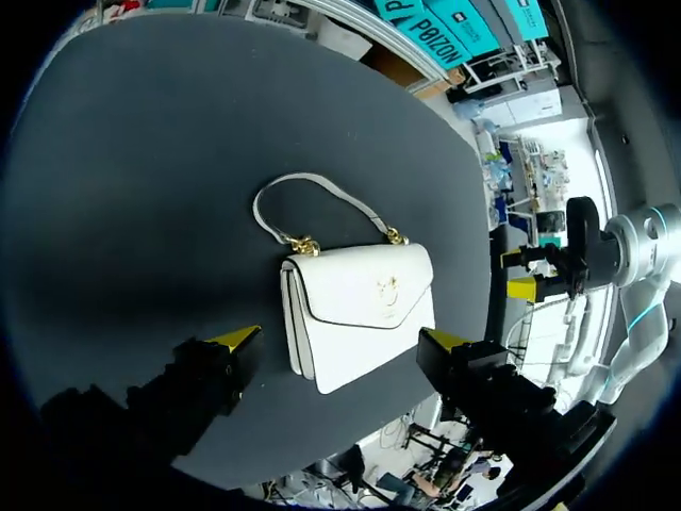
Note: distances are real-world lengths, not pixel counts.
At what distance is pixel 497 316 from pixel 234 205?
3.942 feet

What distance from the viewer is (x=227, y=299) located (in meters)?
0.192

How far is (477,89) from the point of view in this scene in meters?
2.356

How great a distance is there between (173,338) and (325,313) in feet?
0.484

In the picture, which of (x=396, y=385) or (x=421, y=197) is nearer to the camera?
(x=396, y=385)

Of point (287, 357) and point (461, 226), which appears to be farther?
point (461, 226)

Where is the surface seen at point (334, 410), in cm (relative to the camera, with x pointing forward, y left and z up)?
(26.1, 0.8, -22.0)

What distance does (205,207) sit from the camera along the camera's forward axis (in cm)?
18.2

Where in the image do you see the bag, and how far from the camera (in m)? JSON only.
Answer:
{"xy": [359, 311], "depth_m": 0.213}

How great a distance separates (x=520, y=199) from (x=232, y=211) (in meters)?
4.976

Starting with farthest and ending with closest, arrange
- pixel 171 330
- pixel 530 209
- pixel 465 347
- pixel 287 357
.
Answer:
pixel 530 209, pixel 287 357, pixel 171 330, pixel 465 347

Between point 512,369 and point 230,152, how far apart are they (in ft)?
0.875

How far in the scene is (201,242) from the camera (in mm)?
180

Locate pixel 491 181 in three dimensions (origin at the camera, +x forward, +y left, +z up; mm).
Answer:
(3055, -2558, 1217)

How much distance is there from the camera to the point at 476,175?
2.014 ft

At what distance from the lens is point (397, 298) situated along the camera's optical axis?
0.247 m

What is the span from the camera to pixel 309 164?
9.87 inches

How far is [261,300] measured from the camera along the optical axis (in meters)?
0.213
